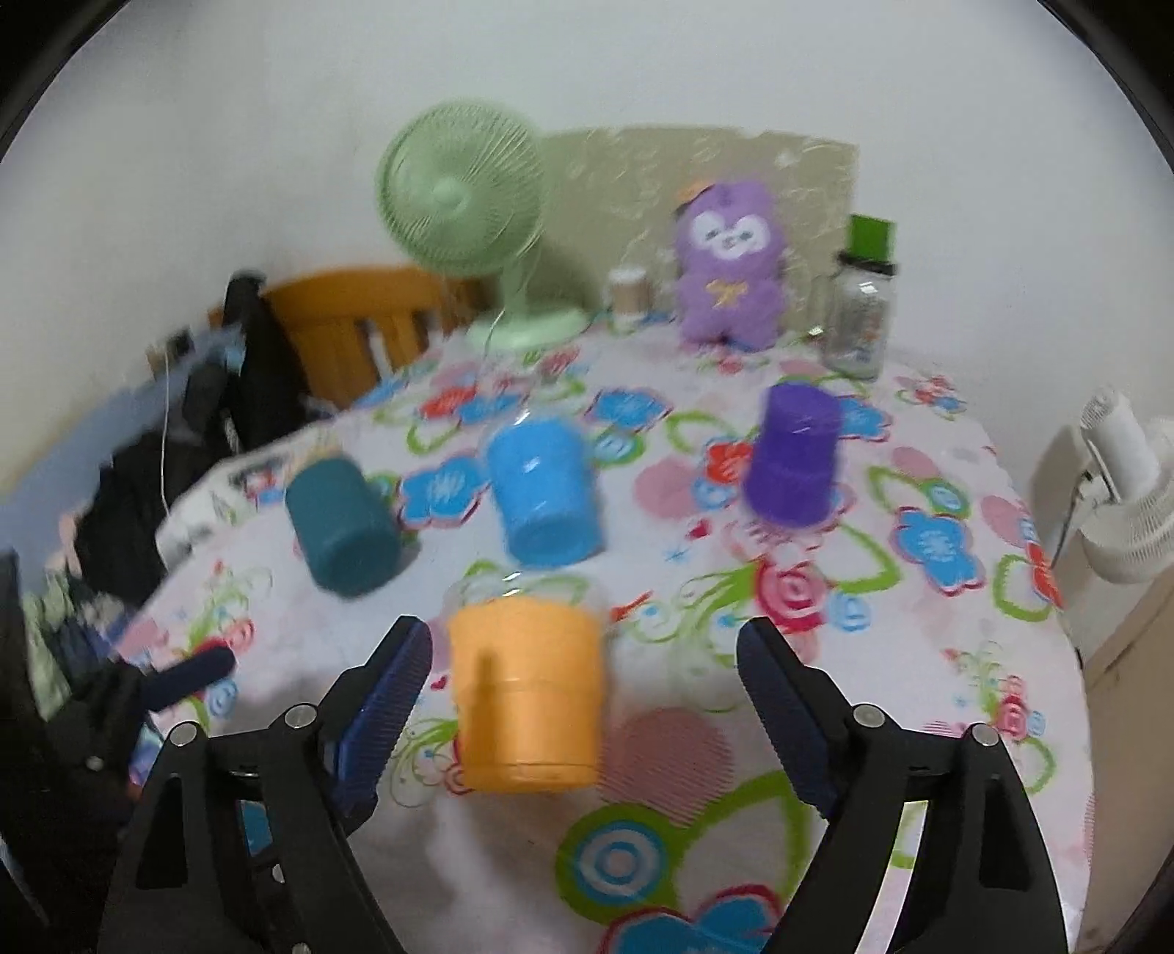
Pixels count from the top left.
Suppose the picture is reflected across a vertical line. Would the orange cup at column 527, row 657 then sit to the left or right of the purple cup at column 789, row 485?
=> right
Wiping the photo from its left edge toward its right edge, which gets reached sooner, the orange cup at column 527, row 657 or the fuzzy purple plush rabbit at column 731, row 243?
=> the orange cup
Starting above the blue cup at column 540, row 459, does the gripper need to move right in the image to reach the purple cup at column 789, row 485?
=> yes
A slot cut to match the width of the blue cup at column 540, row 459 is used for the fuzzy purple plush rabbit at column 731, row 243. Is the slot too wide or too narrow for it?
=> too narrow
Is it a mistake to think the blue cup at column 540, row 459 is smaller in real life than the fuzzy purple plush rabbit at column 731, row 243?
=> no
